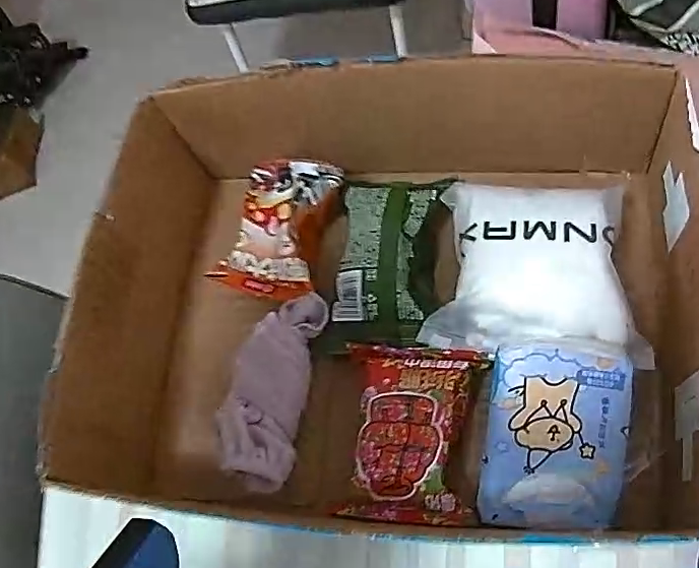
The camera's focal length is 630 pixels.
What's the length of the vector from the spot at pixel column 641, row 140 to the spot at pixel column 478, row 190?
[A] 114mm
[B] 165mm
[A]
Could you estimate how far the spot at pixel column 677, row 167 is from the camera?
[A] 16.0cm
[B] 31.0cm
[B]
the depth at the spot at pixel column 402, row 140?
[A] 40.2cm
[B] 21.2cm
[A]
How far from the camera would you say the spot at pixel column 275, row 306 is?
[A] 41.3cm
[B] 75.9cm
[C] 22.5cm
[A]
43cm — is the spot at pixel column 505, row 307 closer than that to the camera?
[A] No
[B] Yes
[B]
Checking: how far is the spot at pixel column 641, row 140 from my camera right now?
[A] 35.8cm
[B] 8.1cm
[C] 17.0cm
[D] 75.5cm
[A]
